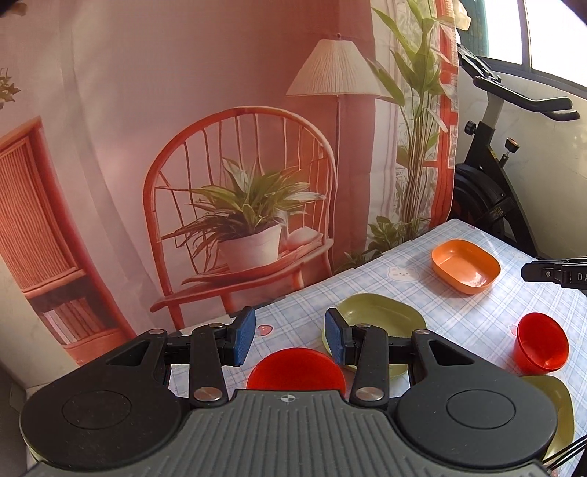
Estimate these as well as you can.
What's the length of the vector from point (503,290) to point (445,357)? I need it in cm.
Point (503,290) and point (445,357) sit about 53.9 centimeters from each other.
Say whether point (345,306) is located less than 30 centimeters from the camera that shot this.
no
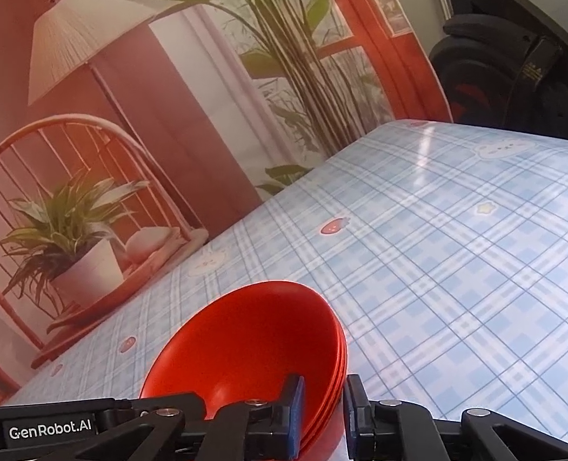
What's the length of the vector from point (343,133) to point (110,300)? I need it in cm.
Point (343,133) and point (110,300) sit about 51.7 centimeters from each other.
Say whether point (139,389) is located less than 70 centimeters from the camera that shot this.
yes
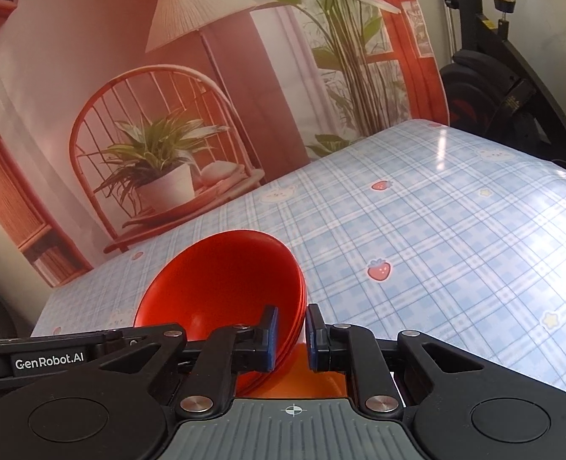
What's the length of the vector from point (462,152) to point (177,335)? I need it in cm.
Point (462,152) and point (177,335) sit about 47.5 centimeters from each other.
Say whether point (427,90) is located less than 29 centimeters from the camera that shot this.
no
